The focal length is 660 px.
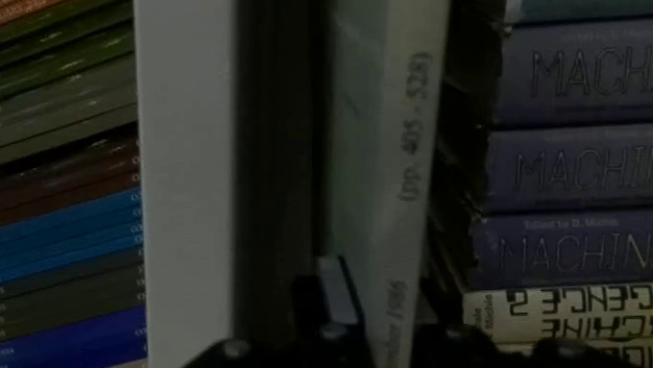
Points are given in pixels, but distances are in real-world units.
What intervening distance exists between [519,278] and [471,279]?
22mm

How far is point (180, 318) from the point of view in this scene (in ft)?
0.578

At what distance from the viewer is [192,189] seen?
0.166 m

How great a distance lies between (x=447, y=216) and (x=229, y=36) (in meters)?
0.223

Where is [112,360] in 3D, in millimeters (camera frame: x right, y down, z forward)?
(-104, 86, 306)

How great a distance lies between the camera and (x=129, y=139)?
295 mm

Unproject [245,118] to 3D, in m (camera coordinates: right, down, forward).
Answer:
(-0.021, -0.017, 0.171)

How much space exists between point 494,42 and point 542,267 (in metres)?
0.109

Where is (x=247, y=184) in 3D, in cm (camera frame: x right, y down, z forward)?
(-2.2, 0.0, 17.8)

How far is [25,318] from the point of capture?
11.89 inches

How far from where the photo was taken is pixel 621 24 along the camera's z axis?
294 millimetres

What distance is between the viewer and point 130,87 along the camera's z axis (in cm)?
29.1

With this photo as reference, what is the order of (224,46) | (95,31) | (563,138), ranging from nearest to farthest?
(224,46)
(95,31)
(563,138)

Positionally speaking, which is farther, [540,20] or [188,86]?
[540,20]

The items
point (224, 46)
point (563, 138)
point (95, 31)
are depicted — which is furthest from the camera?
point (563, 138)

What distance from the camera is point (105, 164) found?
0.969 ft

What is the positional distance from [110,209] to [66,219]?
22 mm

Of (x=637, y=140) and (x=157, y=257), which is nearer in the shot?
(x=157, y=257)

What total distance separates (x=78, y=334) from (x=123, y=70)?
0.128 metres

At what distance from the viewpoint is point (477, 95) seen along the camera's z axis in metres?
0.317

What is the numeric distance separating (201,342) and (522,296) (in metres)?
0.200

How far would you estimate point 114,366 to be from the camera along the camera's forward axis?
30.6 cm

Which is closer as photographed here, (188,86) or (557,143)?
(188,86)
